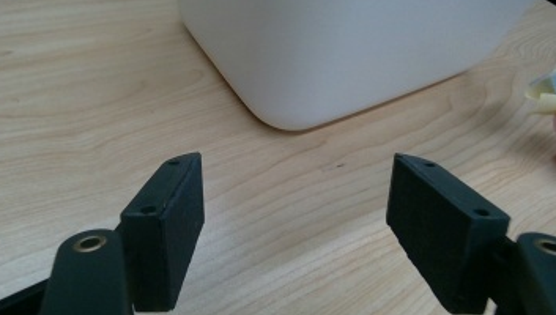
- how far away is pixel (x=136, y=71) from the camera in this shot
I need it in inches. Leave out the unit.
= 9.4
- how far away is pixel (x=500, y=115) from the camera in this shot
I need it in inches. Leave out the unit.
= 11.6
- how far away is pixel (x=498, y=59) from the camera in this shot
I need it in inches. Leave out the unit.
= 14.0
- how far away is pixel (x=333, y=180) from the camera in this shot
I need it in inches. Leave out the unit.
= 8.6
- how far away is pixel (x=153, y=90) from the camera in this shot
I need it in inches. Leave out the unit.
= 9.1
